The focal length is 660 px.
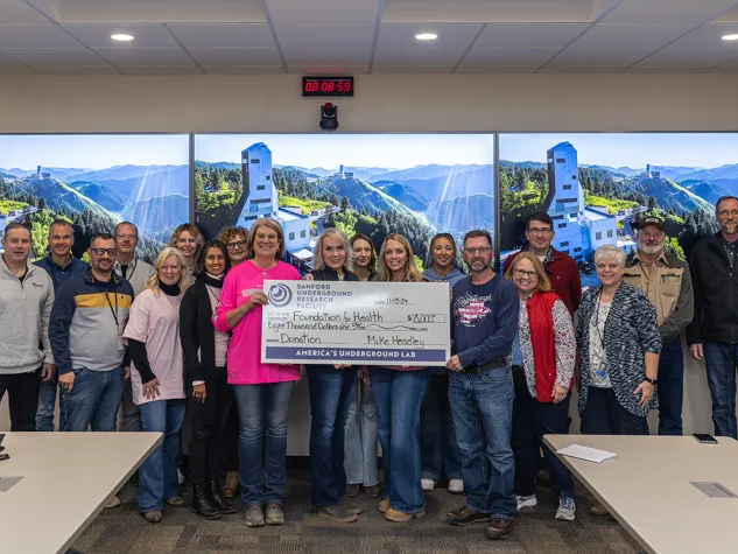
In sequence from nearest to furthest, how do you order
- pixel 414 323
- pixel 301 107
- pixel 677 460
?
pixel 677 460 < pixel 414 323 < pixel 301 107

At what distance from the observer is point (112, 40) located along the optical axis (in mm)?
3865

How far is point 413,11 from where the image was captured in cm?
359

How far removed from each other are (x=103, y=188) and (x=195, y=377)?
1816mm

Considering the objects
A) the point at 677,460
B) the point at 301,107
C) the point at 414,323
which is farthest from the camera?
the point at 301,107

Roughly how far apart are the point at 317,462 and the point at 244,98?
102 inches

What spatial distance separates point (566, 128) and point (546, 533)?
9.03ft

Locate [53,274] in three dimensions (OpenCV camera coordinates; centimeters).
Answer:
(-198, -1, 405)

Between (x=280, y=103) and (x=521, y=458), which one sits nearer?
(x=521, y=458)

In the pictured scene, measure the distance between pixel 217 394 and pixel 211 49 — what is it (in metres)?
2.13

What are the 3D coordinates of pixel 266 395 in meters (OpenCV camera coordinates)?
(-0.56, 0.64, 3.54)

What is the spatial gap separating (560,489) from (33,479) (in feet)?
9.22

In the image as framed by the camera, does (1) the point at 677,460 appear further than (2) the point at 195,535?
No

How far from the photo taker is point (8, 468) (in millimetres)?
2221

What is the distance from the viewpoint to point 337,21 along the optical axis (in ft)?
11.8

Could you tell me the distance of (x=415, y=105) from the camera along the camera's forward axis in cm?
470

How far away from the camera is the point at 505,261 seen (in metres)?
4.63

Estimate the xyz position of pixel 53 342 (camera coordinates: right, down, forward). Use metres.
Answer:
(-1.72, 0.35, 3.52)

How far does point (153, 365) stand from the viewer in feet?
11.7

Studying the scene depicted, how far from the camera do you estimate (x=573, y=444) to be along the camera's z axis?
257 centimetres

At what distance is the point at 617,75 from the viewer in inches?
187

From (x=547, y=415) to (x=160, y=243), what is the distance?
9.23 feet
